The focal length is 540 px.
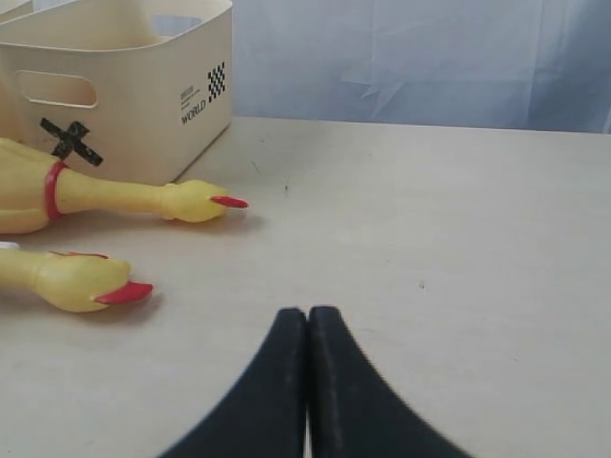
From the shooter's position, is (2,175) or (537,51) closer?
(2,175)

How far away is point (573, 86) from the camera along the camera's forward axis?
2.422 ft

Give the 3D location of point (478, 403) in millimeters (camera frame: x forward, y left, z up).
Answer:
(333, -104, -105)

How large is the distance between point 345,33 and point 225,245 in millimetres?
417

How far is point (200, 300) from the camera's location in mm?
409

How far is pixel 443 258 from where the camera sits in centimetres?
45.1

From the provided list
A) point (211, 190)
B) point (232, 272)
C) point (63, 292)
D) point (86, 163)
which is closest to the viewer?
point (63, 292)

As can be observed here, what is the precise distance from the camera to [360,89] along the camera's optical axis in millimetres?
782

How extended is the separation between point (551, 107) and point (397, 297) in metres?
0.50

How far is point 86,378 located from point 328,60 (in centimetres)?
56.3

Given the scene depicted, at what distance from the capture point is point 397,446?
0.07 meters

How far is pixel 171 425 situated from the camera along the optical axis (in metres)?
0.32

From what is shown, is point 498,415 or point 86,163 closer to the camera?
point 498,415

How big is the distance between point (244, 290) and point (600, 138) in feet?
1.60

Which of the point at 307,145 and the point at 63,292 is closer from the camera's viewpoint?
the point at 63,292

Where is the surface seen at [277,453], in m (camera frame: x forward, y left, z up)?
(0.067, 0.003, -0.027)

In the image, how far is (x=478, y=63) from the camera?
0.74 meters

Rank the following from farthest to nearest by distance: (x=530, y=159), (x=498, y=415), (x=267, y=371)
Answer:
1. (x=530, y=159)
2. (x=498, y=415)
3. (x=267, y=371)

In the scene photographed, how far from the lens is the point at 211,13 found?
0.63 metres

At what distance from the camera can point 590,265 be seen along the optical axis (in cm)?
44.4

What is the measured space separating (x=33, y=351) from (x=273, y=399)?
0.34 meters

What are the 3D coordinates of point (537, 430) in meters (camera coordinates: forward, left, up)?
(0.319, -0.133, -0.115)
